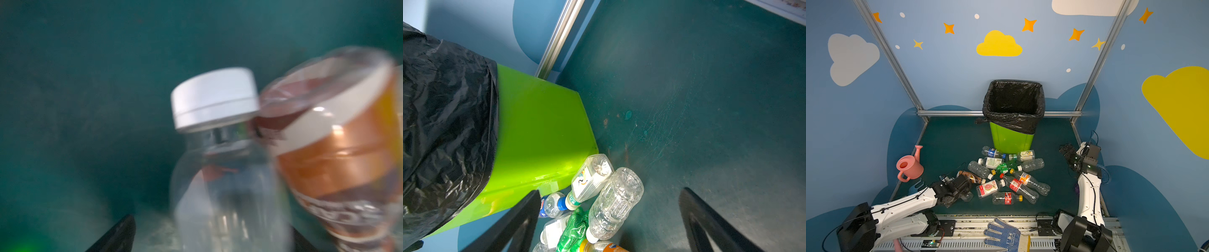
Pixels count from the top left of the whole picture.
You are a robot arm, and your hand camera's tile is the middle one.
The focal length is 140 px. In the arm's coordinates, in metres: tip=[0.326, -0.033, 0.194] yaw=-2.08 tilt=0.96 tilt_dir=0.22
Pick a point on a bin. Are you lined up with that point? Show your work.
Bin: at (538, 130)
Spot straight below the gripper: (682, 165)
Error right in the image ≈ -0.206 m
Error up in the image ≈ 0.057 m
Image right, in the arm's axes = (cos(yaw), sin(yaw)) = (cos(-2.08), sin(-2.08)) = (-0.487, -0.873)
Image up, in the arm's axes = (-sin(yaw), cos(yaw)) = (0.873, -0.487)
Move = error right × image right + error up × image up = -0.206 × (-0.487, -0.873) + 0.057 × (0.873, -0.487) = (0.150, 0.152) m
Goal = tip + move = (0.326, -0.033) + (0.150, 0.152) = (0.476, 0.119) m
Distance to move = √(0.150² + 0.152²) = 0.214 m
Lined up (within 0.02 m)? 0.214 ≥ 0.02, so no
